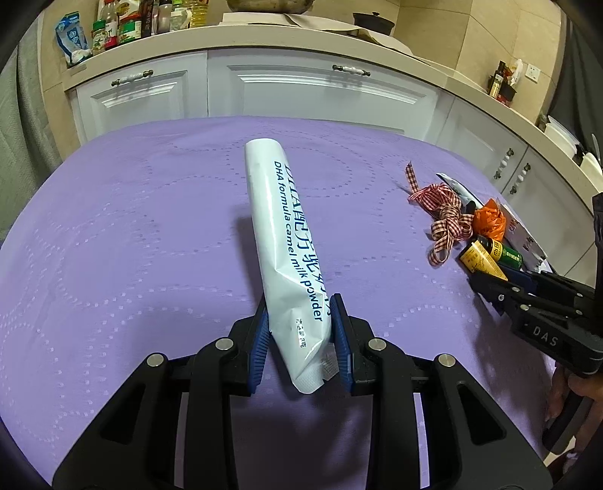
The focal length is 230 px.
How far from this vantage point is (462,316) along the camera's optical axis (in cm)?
13.9

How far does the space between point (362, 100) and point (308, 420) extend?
0.770 m

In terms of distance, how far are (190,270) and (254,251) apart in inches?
1.78

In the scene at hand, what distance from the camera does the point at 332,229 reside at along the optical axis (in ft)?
0.583

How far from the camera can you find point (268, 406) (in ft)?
0.303

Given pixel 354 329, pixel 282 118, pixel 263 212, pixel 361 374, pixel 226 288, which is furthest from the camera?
pixel 282 118

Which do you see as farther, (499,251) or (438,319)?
(499,251)

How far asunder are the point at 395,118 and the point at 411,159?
543 mm

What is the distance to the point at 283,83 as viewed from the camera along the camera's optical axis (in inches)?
20.35

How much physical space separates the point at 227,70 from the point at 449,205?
57.5 cm

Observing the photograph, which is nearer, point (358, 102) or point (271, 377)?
point (271, 377)

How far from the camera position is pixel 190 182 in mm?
192

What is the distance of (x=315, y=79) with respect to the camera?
530 millimetres

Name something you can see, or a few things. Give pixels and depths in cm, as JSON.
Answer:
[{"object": "milk-powder sachet", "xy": [280, 230], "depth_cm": 10.9}]

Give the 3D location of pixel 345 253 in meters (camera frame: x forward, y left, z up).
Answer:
(0.164, -0.030, -0.007)

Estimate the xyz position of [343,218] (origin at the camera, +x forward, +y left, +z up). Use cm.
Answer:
(18.8, -3.4, 2.1)

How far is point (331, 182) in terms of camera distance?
0.220 m

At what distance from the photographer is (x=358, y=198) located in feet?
0.689
